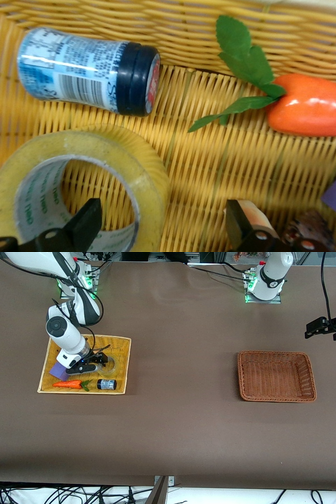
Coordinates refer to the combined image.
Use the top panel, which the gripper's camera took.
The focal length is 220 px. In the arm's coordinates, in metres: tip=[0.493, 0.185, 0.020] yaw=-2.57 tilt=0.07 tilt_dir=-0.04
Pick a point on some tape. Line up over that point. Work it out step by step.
Tape: pixel (146, 178)
Going straight down, the gripper lands at: (165, 205)
Gap right in the picture ≈ -0.008 m
Gap up in the picture ≈ 0.028 m
Picture right, in the arm's axes = (cos(yaw), sin(yaw)) = (cos(-2.57), sin(-2.57)) = (-0.841, -0.541)
Picture up, in the arm's axes = (-sin(yaw), cos(yaw)) = (0.541, -0.841)
Move = gap right · picture right + gap up · picture up = -0.008 · (-0.841, -0.541) + 0.028 · (0.541, -0.841) = (0.022, -0.019) m
Target = tip + move = (0.493, 0.185) + (0.022, -0.019) = (0.515, 0.166) m
Distance to move = √(0.022² + (-0.019)²) = 0.029 m
Lined up already (within 0.02 m)? 0.029 ≥ 0.02, so no
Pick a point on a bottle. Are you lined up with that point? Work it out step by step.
Bottle: pixel (84, 69)
Going straight down, the gripper lands at: (165, 205)
Gap right in the picture ≈ -0.043 m
Gap up in the picture ≈ 0.096 m
Picture right, in the arm's axes = (cos(yaw), sin(yaw)) = (cos(-2.57), sin(-2.57)) = (-0.841, -0.541)
Picture up, in the arm's axes = (-sin(yaw), cos(yaw)) = (0.541, -0.841)
Move = gap right · picture right + gap up · picture up = -0.043 · (-0.841, -0.541) + 0.096 · (0.541, -0.841) = (0.088, -0.057) m
Target = tip + move = (0.493, 0.185) + (0.088, -0.057) = (0.581, 0.128) m
Distance to move = √(0.088² + (-0.057)²) = 0.105 m
Lined up (within 0.02 m)? 0.105 ≥ 0.02, so no
